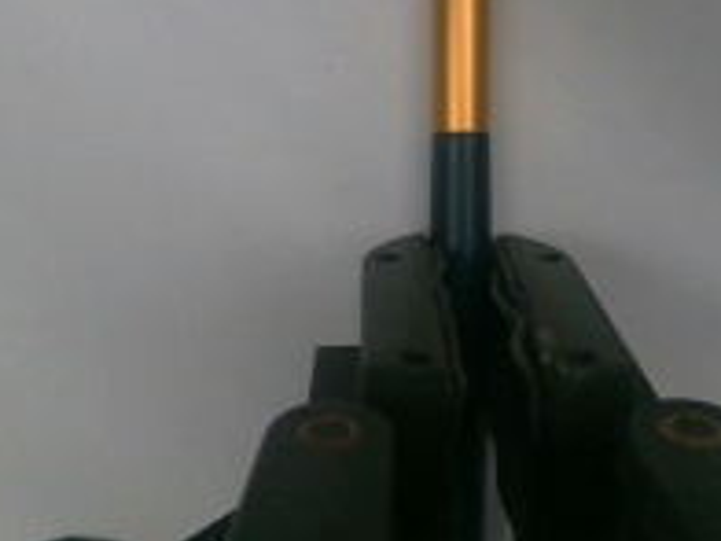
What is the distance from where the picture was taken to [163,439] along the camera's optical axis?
11.8 cm

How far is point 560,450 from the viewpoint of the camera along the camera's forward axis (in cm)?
7.2

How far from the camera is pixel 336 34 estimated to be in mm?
108

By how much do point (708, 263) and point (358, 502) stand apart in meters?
0.068

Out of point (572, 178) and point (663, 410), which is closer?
point (663, 410)

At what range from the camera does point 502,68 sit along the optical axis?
10.6cm

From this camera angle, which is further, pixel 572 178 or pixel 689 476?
pixel 572 178

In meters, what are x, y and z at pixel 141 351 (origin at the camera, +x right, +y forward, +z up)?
(-0.031, 0.117, -0.012)

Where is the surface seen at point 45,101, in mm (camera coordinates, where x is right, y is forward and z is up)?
(-44, 114, 24)

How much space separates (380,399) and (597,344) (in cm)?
2.1

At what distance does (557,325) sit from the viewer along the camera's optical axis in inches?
3.00

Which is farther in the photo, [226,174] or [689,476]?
[226,174]

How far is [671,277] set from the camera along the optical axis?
10.7 cm

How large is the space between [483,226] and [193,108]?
1.74 inches

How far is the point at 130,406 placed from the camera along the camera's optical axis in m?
0.118

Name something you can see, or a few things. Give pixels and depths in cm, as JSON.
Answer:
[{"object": "thin brush", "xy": [461, 12], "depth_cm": 10.3}]

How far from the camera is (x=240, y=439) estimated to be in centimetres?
11.7
